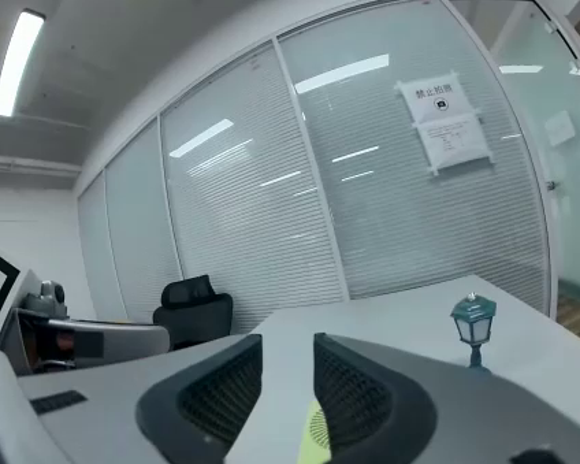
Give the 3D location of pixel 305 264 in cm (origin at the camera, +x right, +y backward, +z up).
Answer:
(8.2, -106.5, -17.1)

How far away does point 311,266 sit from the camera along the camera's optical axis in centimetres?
105.5

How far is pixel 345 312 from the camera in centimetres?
83.3

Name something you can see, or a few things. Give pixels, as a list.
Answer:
- fan [309, 441]

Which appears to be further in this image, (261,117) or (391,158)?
(261,117)

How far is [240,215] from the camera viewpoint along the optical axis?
1.189 meters

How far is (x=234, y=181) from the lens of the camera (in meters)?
1.200

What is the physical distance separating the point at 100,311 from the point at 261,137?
2913 millimetres

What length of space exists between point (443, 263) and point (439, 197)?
0.998 ft

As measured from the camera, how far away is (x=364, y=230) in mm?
966

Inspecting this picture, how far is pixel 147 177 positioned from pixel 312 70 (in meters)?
1.505

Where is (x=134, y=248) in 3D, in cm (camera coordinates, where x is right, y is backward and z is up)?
(-140.5, -159.8, -14.6)

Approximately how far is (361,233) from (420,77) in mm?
879

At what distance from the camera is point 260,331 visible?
0.835 meters

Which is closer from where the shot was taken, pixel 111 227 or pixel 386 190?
pixel 386 190

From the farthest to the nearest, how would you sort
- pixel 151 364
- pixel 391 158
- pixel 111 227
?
1. pixel 111 227
2. pixel 391 158
3. pixel 151 364

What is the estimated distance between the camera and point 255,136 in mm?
1149

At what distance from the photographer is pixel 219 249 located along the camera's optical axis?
1.248m
